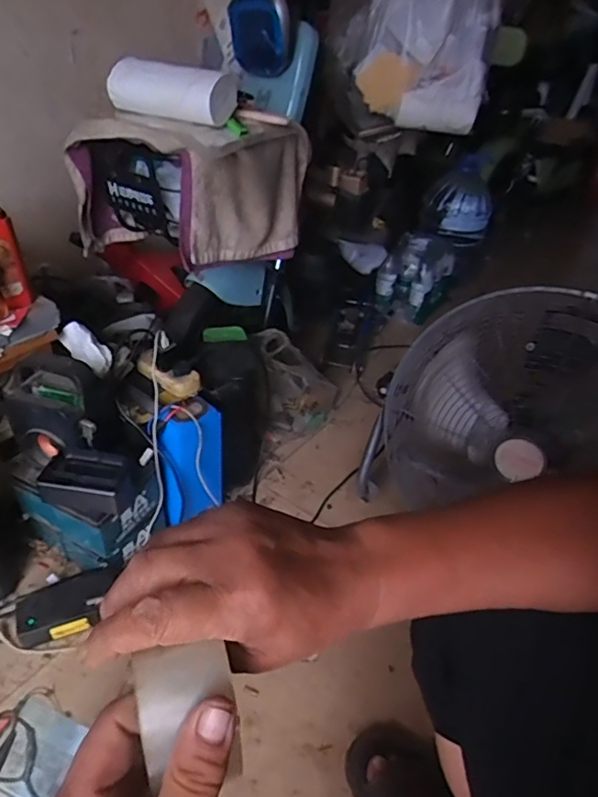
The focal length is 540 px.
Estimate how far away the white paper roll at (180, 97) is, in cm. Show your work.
Edges: (106, 81), (237, 103)
Actual span ≈ 20.4 cm
Apparent span = sqrt((237 - 106)^2 + (103 - 81)^2) = 133 px
Distance = focal length * actual span / apparent span = 540 * 20.4 / 133 = 82.8 cm
